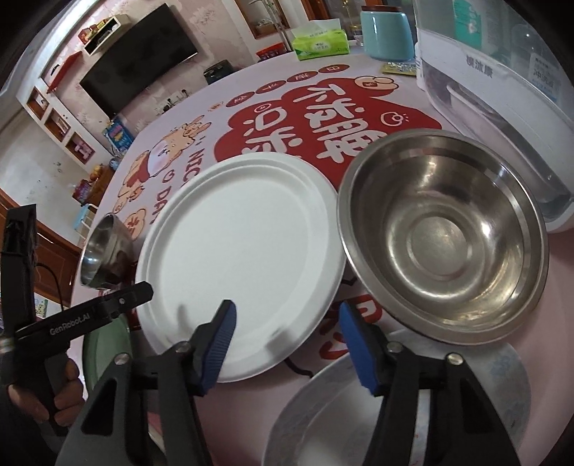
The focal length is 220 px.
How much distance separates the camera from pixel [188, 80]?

Roughly 52.7 inches.

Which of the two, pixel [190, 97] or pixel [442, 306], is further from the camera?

Pixel [190, 97].

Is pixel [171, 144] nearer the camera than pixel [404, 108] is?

No.

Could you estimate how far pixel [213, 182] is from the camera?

Roughly 9.4 inches.

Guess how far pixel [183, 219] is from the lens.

Roughly 9.6 inches.

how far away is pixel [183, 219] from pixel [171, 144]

Roughly 10.3 inches.

